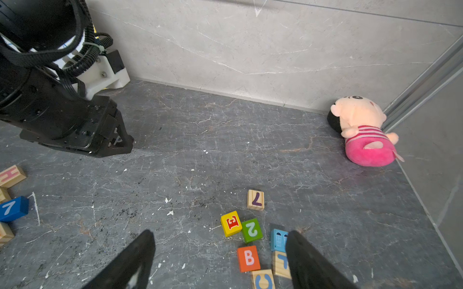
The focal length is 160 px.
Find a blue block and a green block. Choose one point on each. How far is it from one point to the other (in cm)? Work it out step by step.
Blue block: at (278, 236), depth ≈ 26.7 cm
Green block: at (251, 231), depth ≈ 27.2 cm
Offset in the image plane ≈ 4.5 cm
Depth offset = 27.2 − 26.7 = 0.5 cm
Straight-line distance = √(offset in the image plane² + depth offset²) = √(4.5² + 0.5²) = 4.5 cm
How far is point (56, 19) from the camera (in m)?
0.132
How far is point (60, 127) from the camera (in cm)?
17.4
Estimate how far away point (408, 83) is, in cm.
43.6
